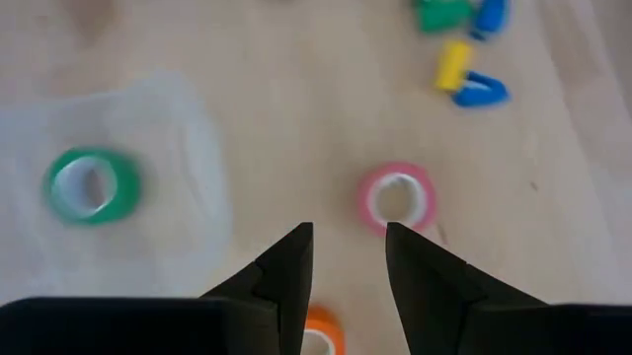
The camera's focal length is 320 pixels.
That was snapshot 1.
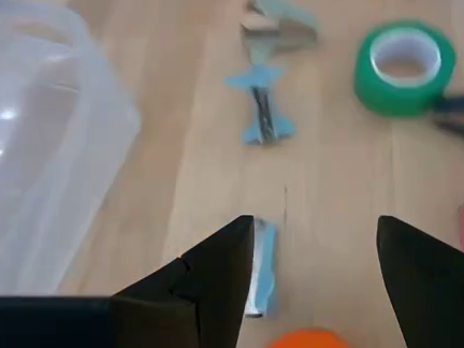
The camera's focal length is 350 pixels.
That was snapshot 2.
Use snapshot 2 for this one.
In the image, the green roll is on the right.
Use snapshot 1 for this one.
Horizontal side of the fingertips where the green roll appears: left
